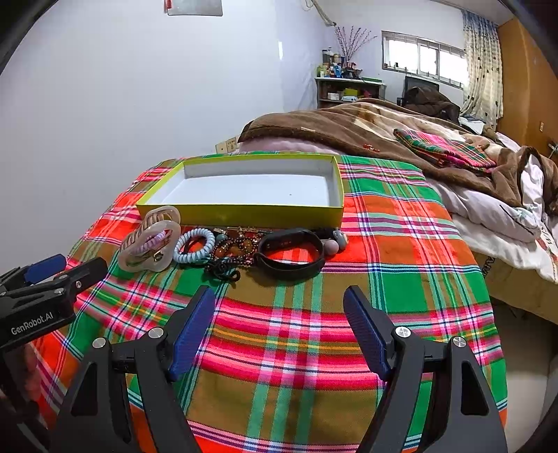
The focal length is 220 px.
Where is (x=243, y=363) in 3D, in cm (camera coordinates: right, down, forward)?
(-2.4, 9.3, 13.1)

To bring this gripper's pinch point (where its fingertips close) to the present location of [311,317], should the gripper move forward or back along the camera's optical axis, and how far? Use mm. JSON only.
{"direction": "forward", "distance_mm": 31}

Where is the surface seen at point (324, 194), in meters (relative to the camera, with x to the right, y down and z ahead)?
(0.064, -0.054, 0.289)

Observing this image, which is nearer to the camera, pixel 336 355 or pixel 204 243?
pixel 336 355

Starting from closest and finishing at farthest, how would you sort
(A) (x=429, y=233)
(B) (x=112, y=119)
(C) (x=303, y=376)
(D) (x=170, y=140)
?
1. (C) (x=303, y=376)
2. (A) (x=429, y=233)
3. (B) (x=112, y=119)
4. (D) (x=170, y=140)

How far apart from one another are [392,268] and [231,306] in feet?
0.505

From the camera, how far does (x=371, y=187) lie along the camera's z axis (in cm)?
29.7

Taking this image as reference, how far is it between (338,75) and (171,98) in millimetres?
1840

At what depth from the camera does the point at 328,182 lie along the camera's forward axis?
31.5 cm

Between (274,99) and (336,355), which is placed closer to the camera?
(336,355)

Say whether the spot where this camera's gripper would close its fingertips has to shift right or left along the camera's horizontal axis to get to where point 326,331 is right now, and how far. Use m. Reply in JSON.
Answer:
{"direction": "right", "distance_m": 0.036}

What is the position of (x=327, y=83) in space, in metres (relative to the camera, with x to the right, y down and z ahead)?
(0.565, -1.688, 1.920)

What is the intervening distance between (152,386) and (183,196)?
317mm

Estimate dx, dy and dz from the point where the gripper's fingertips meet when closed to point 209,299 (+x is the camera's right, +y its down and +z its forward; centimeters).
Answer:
(-3.7, -0.2, -2.4)

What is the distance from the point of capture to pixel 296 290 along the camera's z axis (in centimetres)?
18.1

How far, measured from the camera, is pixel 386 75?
1.719 m

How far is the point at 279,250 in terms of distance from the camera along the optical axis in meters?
0.217

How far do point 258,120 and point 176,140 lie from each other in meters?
0.614

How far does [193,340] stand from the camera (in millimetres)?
79

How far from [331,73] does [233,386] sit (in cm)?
259.8

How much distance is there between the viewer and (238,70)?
107.4 centimetres

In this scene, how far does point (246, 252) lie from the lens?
0.207 meters

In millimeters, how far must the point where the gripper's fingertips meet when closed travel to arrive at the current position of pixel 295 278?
60

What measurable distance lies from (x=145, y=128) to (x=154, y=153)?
0.143m

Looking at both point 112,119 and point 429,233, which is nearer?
point 429,233

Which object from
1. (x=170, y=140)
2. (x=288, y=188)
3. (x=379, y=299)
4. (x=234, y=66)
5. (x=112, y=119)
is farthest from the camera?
(x=234, y=66)

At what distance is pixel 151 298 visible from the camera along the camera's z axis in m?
0.180
